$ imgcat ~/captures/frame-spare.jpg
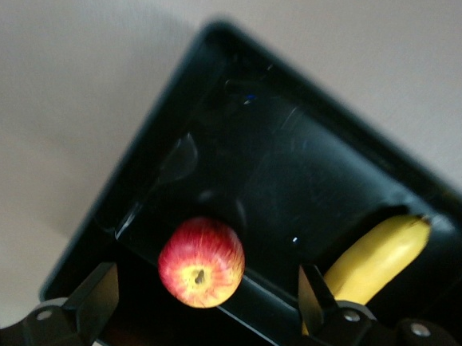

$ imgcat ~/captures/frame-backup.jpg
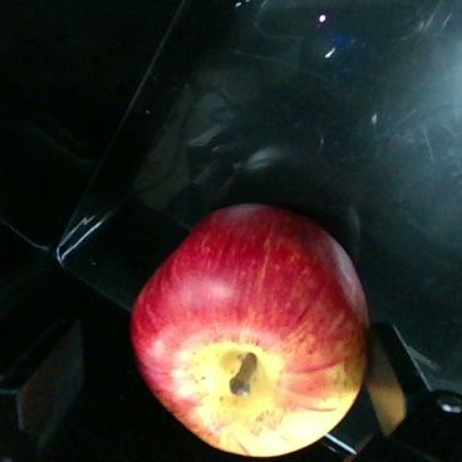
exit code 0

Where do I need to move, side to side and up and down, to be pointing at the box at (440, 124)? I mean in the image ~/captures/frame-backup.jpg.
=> Jog 7.5 cm to the right and 7.6 cm up.
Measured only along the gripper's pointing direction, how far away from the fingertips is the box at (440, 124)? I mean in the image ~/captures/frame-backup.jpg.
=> 1.2 cm along the approach axis.
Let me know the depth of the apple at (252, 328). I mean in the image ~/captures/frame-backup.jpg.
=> About 12.8 cm.
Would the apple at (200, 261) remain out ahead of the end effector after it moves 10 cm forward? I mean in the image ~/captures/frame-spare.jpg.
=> No
